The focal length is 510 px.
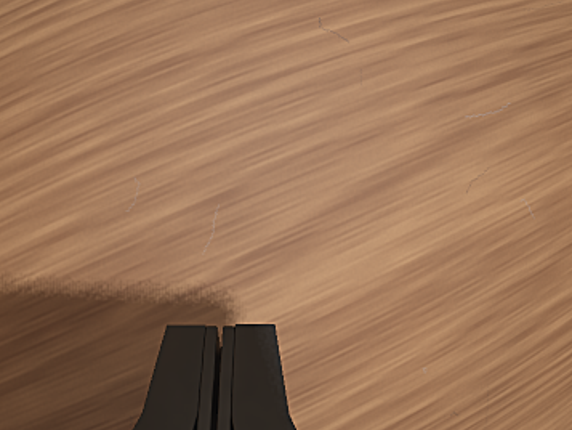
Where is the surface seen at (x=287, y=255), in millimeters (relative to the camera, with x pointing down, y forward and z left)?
(9, 115, 0)

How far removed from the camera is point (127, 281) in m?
0.108

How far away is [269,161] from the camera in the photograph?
11.5 cm

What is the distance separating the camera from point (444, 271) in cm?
12.2

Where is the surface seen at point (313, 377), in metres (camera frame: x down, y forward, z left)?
(0.038, 0.115, -0.006)

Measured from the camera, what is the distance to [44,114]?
0.106m

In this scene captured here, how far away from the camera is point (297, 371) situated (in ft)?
0.375

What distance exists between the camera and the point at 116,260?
0.354 ft

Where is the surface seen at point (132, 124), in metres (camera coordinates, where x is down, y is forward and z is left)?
(-0.020, 0.110, 0.034)

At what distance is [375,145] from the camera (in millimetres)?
120

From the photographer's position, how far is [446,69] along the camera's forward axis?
0.409ft

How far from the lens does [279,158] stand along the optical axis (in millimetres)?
116
